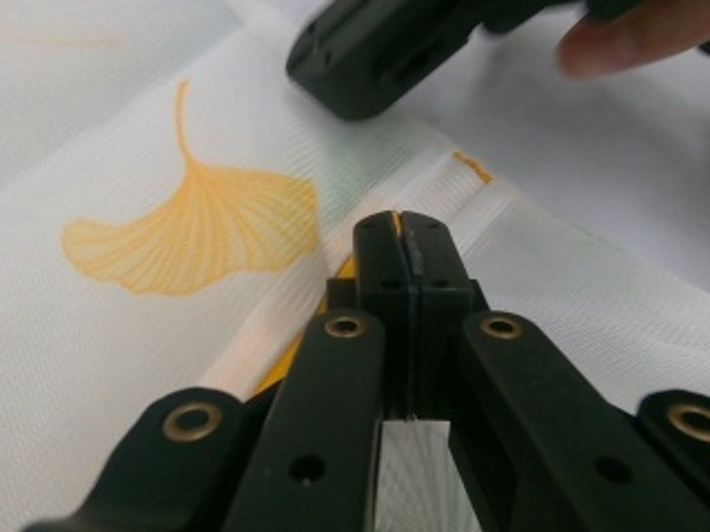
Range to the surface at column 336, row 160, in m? It's 0.122 metres away.
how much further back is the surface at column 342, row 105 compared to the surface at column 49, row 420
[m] The surface at column 342, row 105 is 0.036 metres farther back.
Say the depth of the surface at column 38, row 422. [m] 0.076 metres from the camera.
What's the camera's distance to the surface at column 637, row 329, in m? Maybe 0.111 metres.
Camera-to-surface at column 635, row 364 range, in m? It's about 0.109 metres away.
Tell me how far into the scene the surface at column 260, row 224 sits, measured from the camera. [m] It's roughly 0.106 metres from the lens.
